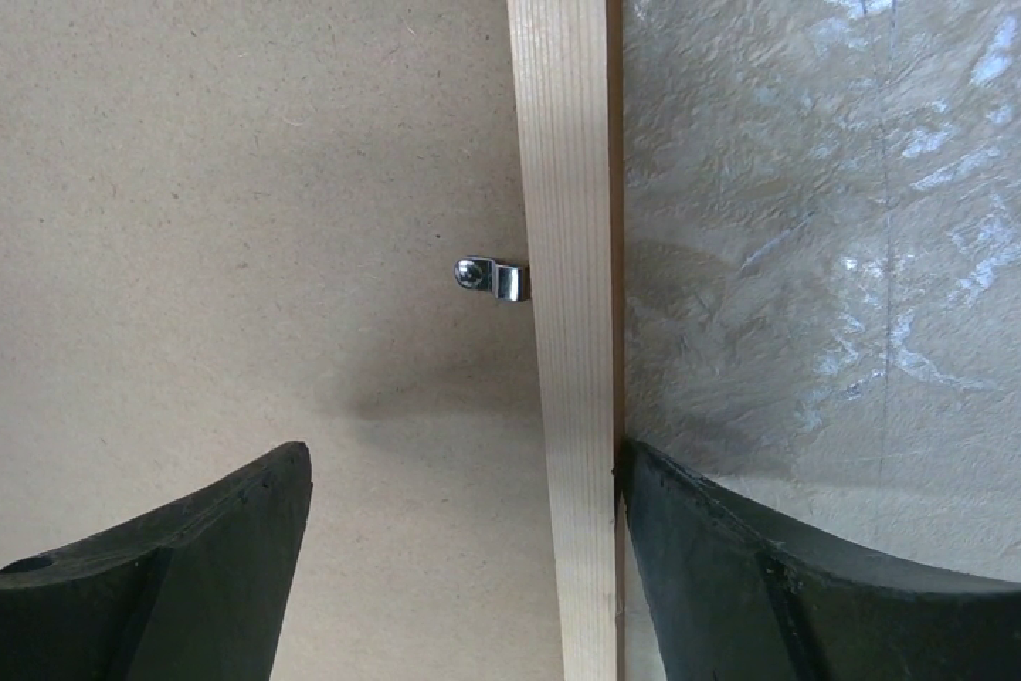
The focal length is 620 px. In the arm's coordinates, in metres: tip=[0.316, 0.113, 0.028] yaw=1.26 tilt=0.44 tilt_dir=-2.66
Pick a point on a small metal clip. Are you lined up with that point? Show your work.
Small metal clip: at (484, 275)
Where the gripper would land: (480, 429)
Gap right in the picture ≈ 0.001 m
Gap up in the picture ≈ 0.043 m
Picture right, in the arm's axes = (cos(yaw), sin(yaw)) = (cos(1.26), sin(1.26)) = (0.306, 0.952)
Picture up, in the arm's axes = (-sin(yaw), cos(yaw)) = (-0.952, 0.306)
Move = gap right · picture right + gap up · picture up = 0.001 · (0.306, 0.952) + 0.043 · (-0.952, 0.306) = (-0.041, 0.014) m
New position = tip + move = (0.316, 0.113) + (-0.041, 0.014) = (0.275, 0.127) m
Distance to move = √((-0.041)² + 0.014²) = 0.043 m
Lined up (within 0.02 m)? 0.043 ≥ 0.02, so no
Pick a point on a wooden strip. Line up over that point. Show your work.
Wooden strip: at (567, 56)
Where the gripper would land: (480, 429)
Gap right in the picture ≈ 0.018 m
Gap up in the picture ≈ 0.089 m
Picture right, in the arm's axes = (cos(yaw), sin(yaw)) = (cos(1.26), sin(1.26)) = (0.306, 0.952)
Picture up, in the arm's axes = (-sin(yaw), cos(yaw)) = (-0.952, 0.306)
Move = gap right · picture right + gap up · picture up = 0.018 · (0.306, 0.952) + 0.089 · (-0.952, 0.306) = (-0.079, 0.044) m
New position = tip + move = (0.316, 0.113) + (-0.079, 0.044) = (0.237, 0.157) m
Distance to move = √((-0.079)² + 0.044²) = 0.090 m
Lined up before moving (within 0.02 m)? 0.090 ≥ 0.02, so no
